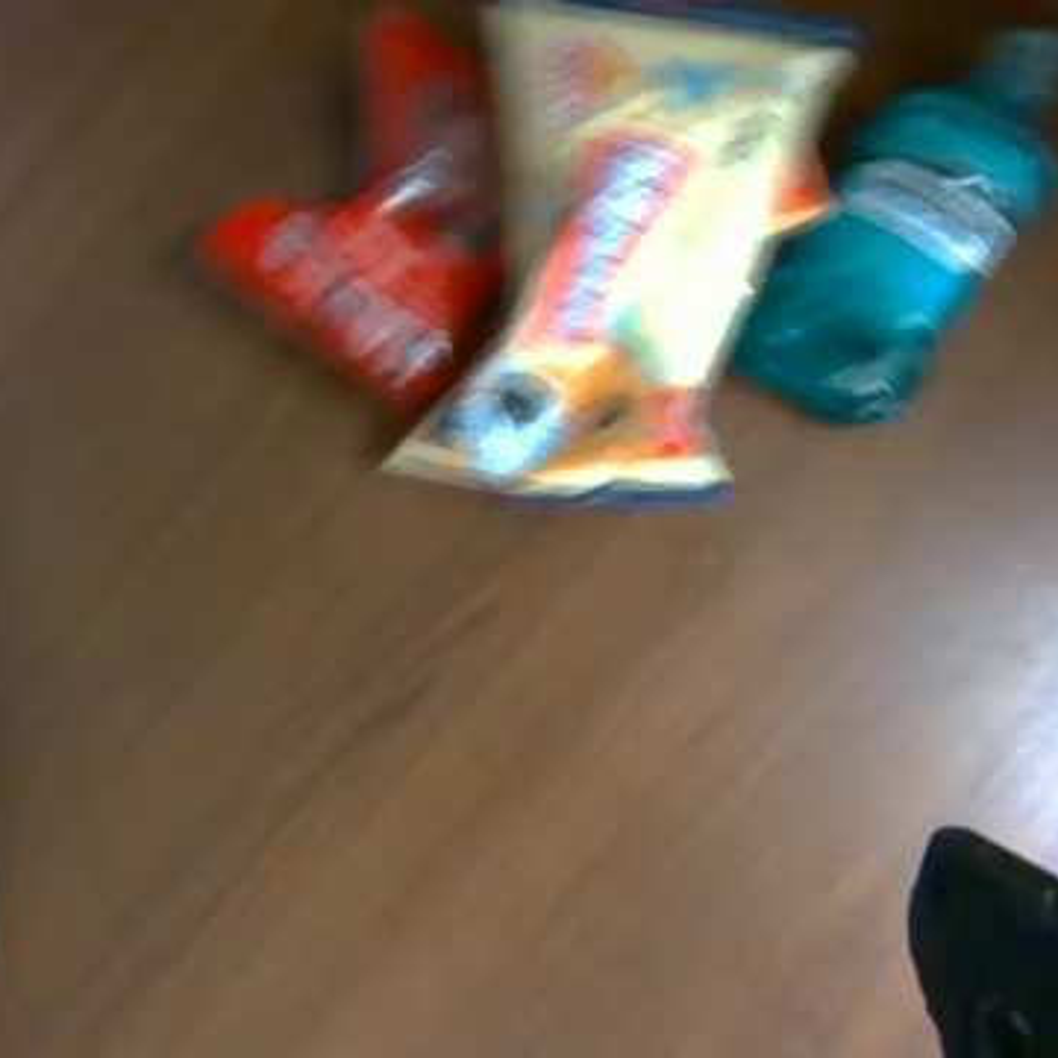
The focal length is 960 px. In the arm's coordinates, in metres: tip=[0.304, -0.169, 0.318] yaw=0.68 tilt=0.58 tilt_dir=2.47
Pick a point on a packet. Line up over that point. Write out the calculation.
Packet: at (665, 101)
Going straight down, the gripper lands at: (549, 708)
Offset right in the picture ≈ 0.049 m
Offset up in the picture ≈ 0.239 m
Picture right, in the arm's axes = (cos(yaw), sin(yaw)) = (cos(0.68), sin(0.68)) = (0.778, 0.629)
Picture up, in the arm's axes = (-sin(yaw), cos(yaw)) = (-0.629, 0.778)
Move = offset right × picture right + offset up × picture up = 0.049 × (0.778, 0.629) + 0.239 × (-0.629, 0.778) = (-0.112, 0.217) m
New position = tip + move = (0.304, -0.169) + (-0.112, 0.217) = (0.192, 0.048) m
Distance to move = √((-0.112)² + 0.217²) = 0.244 m
Lined up already (within 0.02 m)? 0.244 ≥ 0.02, so no
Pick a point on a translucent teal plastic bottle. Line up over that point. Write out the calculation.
Translucent teal plastic bottle: at (953, 171)
Going straight down, the gripper lands at: (549, 708)
Offset right in the picture ≈ 0.167 m
Offset up in the picture ≈ 0.219 m
Picture right, in the arm's axes = (cos(yaw), sin(yaw)) = (cos(0.68), sin(0.68)) = (0.778, 0.629)
Picture up, in the arm's axes = (-sin(yaw), cos(yaw)) = (-0.629, 0.778)
Move = offset right × picture right + offset up × picture up = 0.167 × (0.778, 0.629) + 0.219 × (-0.629, 0.778) = (-0.008, 0.275) m
New position = tip + move = (0.304, -0.169) + (-0.008, 0.275) = (0.296, 0.106) m
Distance to move = √((-0.008)² + 0.275²) = 0.275 m
Lined up already (within 0.02 m)? 0.275 ≥ 0.02, so no
